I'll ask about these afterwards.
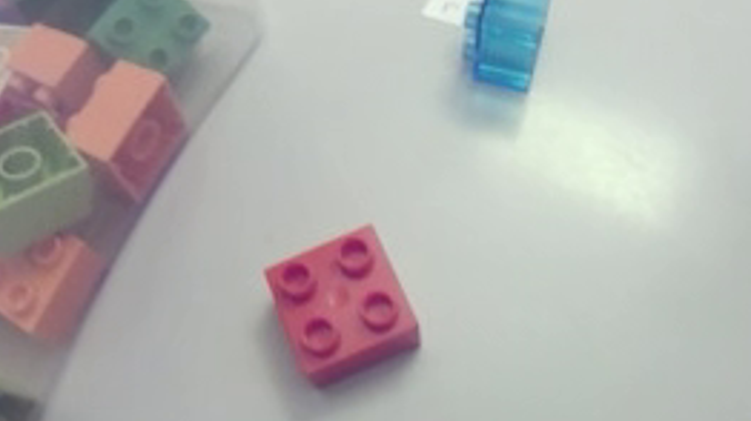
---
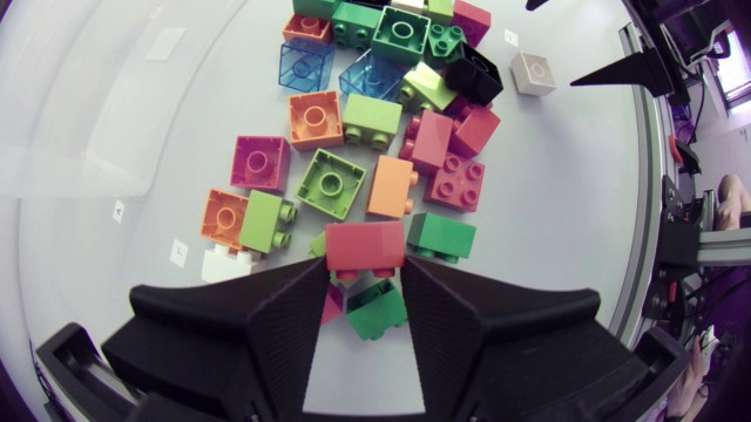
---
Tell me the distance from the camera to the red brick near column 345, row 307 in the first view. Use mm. 163 mm
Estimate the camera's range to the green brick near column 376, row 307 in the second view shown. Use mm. 133 mm
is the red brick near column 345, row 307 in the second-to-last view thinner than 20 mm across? no
